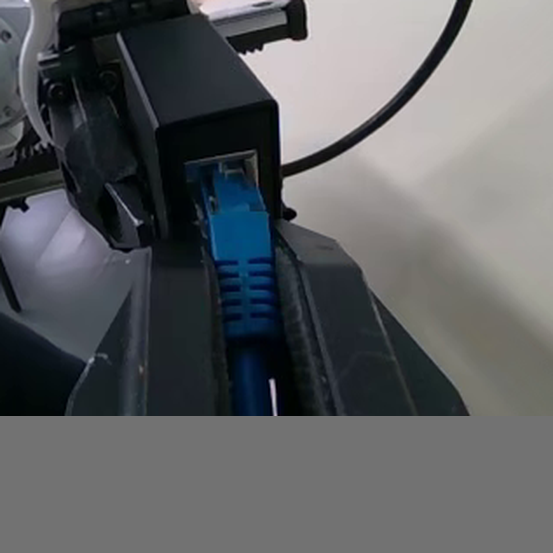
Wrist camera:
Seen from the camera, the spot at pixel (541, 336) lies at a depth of 22.9 centimetres.
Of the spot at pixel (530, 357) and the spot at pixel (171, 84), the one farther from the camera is the spot at pixel (530, 357).
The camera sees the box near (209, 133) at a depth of 10.8 centimetres.
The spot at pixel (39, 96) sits 18.3 centimetres from the camera.
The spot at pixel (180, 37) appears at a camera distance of 14.1 centimetres.
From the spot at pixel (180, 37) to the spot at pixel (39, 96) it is 6.2 centimetres.
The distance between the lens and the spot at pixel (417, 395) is 6.9 centimetres.
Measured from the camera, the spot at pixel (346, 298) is 7.5 centimetres away.
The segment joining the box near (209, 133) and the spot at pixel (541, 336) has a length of 16.0 centimetres.
